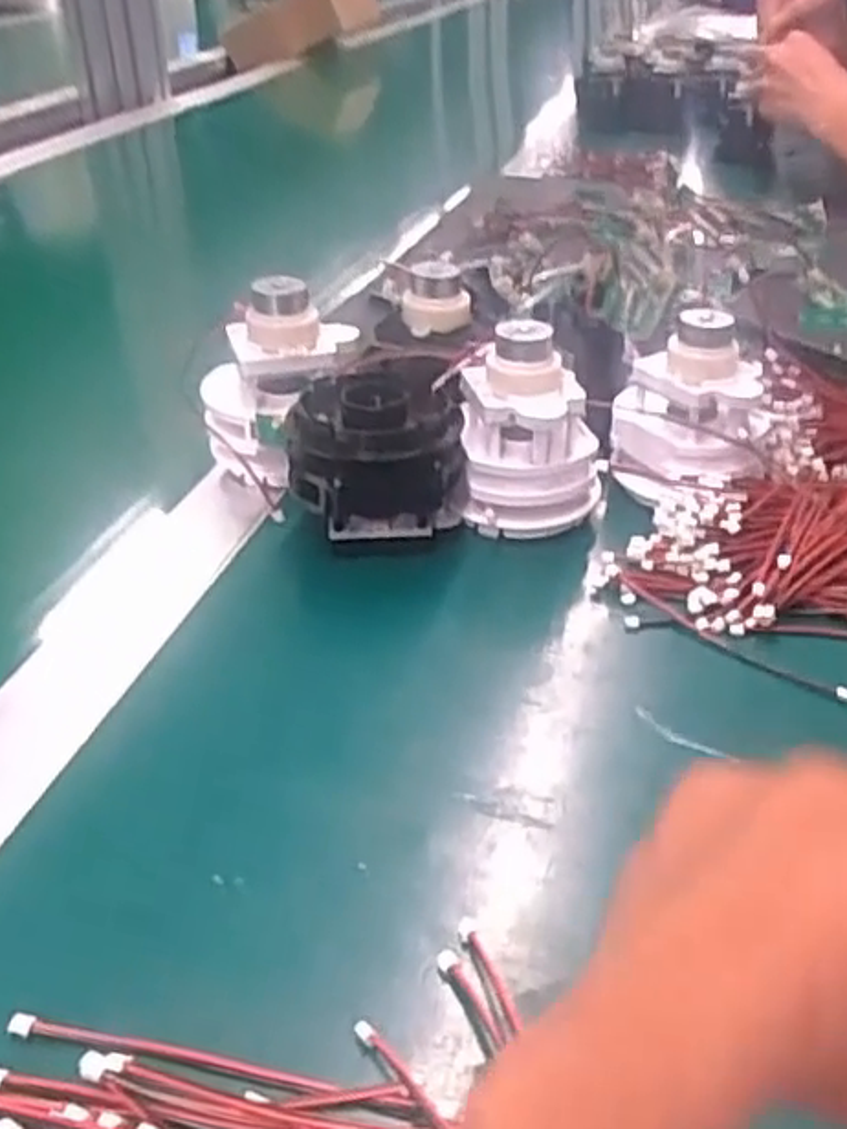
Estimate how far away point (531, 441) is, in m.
0.433
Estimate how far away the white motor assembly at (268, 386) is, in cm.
47.8
